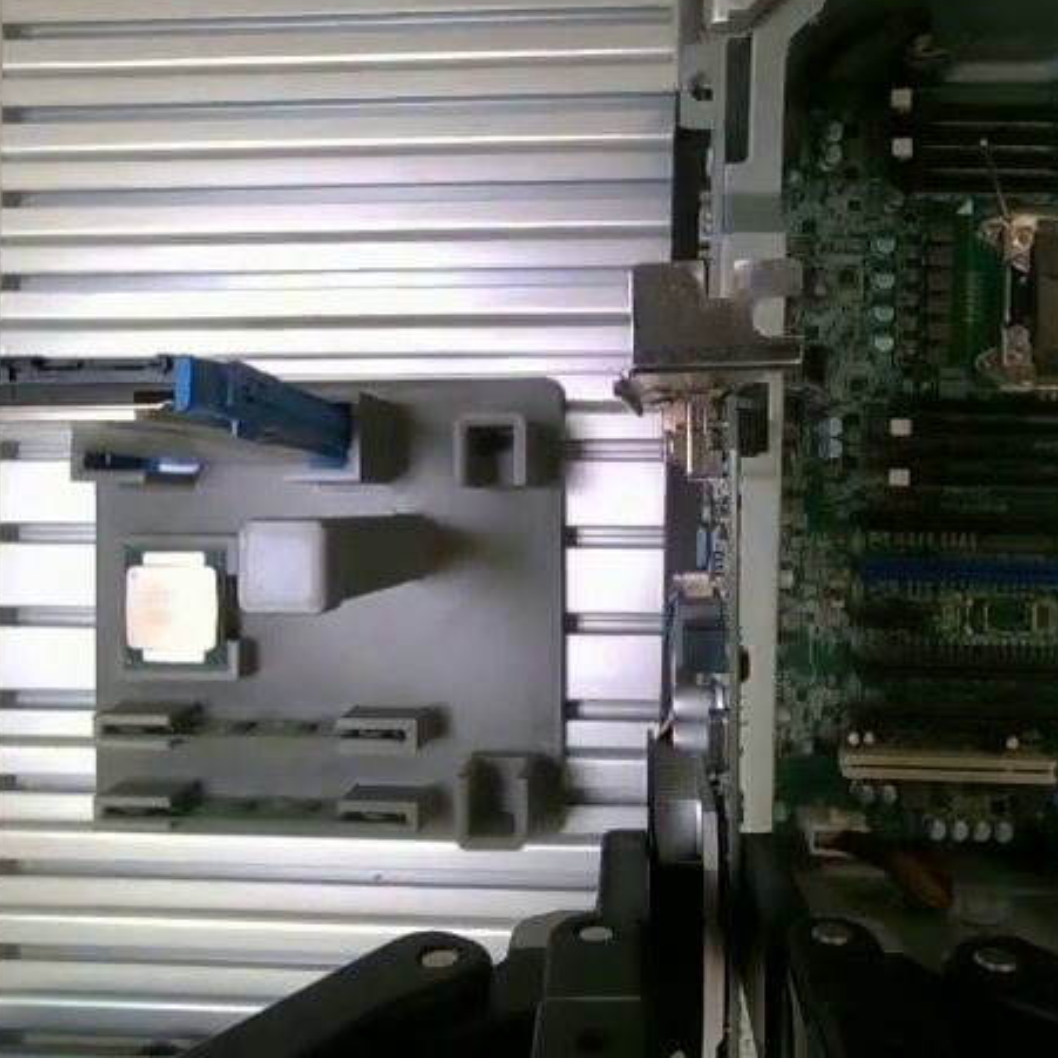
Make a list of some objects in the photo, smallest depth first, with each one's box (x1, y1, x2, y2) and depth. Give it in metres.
1. white plastic cube: [239, 521, 338, 615], 0.278 m
2. gray plastic tray: [96, 380, 565, 847], 0.413 m

